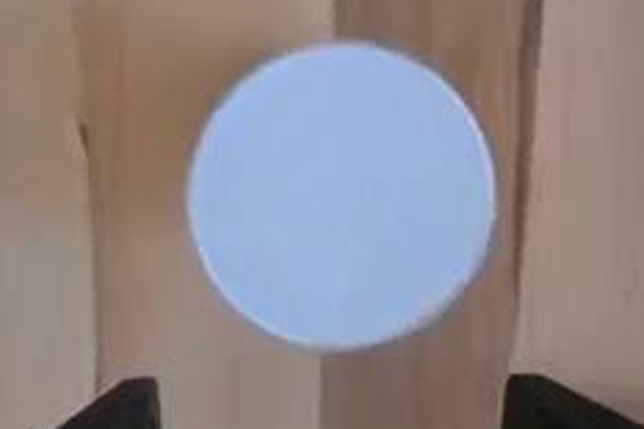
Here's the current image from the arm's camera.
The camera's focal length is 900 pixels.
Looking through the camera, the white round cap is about 129 millimetres away.
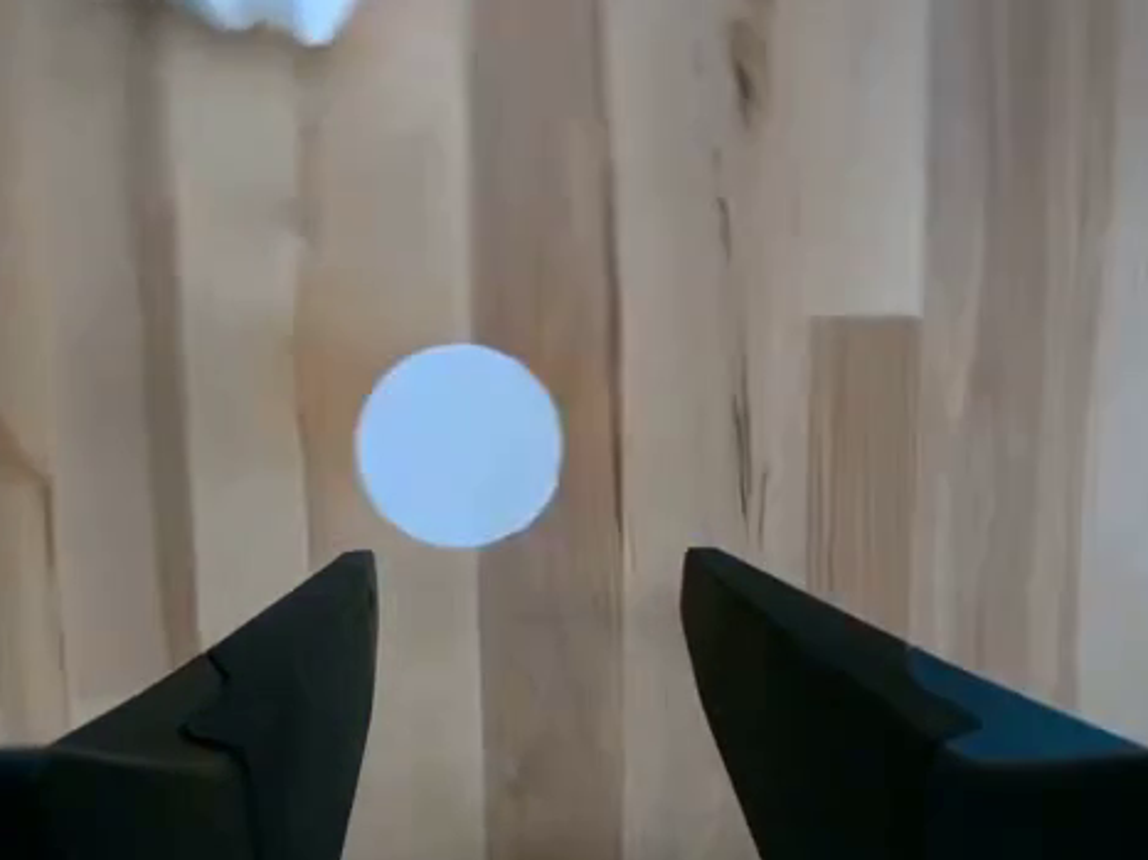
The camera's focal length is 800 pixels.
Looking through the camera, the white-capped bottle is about 173 millimetres away.
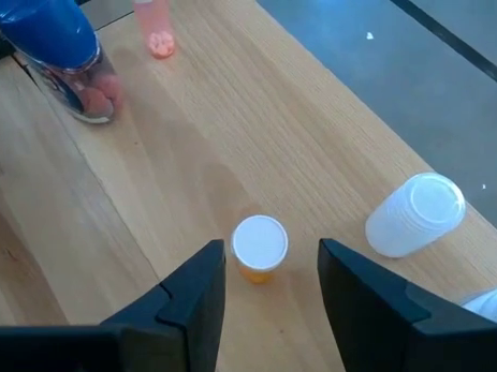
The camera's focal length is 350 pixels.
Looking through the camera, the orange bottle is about 163 millimetres away.
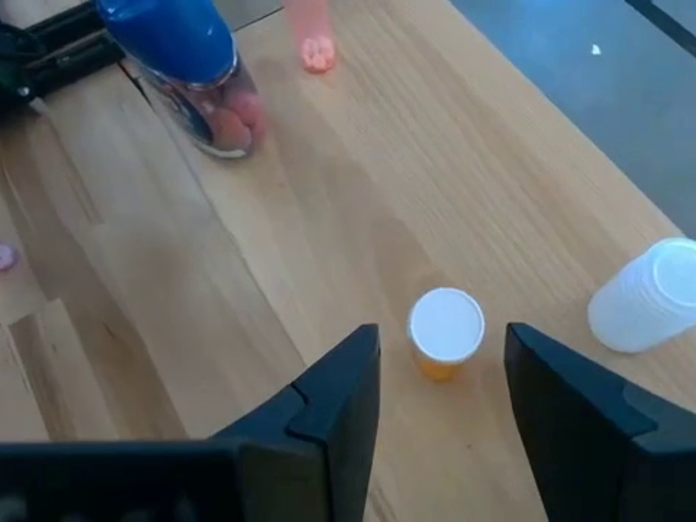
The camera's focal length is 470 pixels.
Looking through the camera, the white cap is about 164 millimetres away.
